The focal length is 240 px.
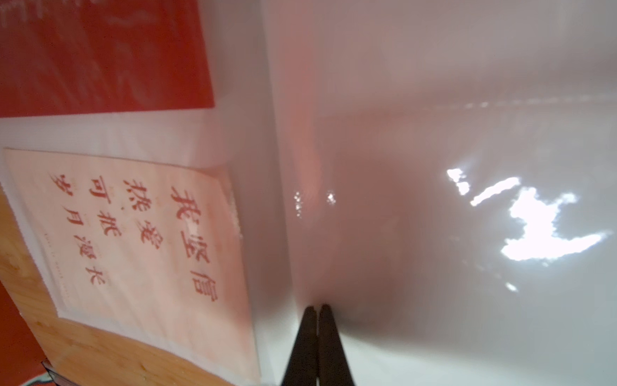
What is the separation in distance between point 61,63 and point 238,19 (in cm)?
7.7

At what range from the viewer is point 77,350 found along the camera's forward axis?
253 mm

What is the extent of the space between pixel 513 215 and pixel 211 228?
0.099 m

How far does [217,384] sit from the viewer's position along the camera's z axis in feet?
0.557

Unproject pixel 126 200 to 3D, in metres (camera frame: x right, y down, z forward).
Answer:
(-0.080, 0.003, 0.106)

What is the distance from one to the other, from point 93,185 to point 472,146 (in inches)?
5.95

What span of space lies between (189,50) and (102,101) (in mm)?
47

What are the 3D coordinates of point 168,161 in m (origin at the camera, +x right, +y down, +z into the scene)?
(-0.052, -0.011, 0.089)

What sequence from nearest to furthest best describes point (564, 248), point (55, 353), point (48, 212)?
point (564, 248) < point (48, 212) < point (55, 353)

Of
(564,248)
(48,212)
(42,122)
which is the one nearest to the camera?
(564,248)

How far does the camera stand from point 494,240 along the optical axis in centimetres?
6.8

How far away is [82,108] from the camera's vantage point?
95mm

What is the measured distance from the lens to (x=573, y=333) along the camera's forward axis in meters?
0.069

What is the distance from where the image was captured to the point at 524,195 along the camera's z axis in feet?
0.197

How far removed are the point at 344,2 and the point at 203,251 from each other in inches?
3.76

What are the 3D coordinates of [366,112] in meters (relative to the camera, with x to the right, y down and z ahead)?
(0.017, -0.022, 0.067)

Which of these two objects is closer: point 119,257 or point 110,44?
point 110,44

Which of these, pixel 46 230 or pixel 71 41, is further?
pixel 46 230

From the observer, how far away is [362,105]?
2.61 inches

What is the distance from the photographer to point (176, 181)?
9.1 cm

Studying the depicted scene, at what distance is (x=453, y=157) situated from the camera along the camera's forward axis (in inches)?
2.48

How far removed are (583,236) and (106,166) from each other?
0.164m

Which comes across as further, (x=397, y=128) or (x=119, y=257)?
(x=119, y=257)
